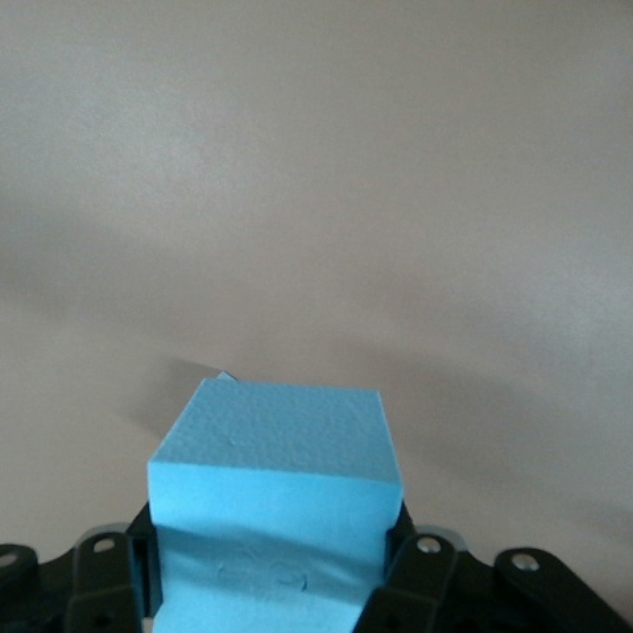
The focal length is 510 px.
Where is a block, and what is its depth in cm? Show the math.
Pixel: (276, 493)
Opposite edges: (150, 505), (400, 505)
Size in pixels = 400 - 150 = 250 px
Physical size ≈ 5.8 cm
Depth = focal length × physical size / size in pixels = 510 × 5.8 / 250 = 11.8 cm
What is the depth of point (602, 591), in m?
0.42
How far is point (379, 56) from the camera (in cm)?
34.7
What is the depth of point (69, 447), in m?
0.41
